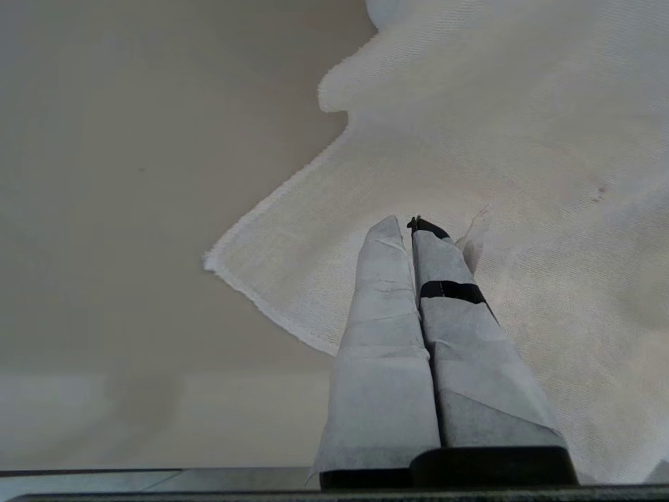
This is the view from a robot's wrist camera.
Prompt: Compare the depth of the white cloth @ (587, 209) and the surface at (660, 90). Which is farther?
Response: It's the white cloth @ (587, 209).

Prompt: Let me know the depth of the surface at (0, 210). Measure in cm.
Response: Depth: 24.0 cm.

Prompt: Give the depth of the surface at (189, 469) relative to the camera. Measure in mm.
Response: I'd estimate 224 mm.

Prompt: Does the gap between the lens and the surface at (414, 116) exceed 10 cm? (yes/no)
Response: Yes

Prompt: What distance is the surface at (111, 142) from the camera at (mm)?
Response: The camera is 232 mm from the surface at (111, 142).

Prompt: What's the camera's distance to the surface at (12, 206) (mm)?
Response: Close to 239 mm.

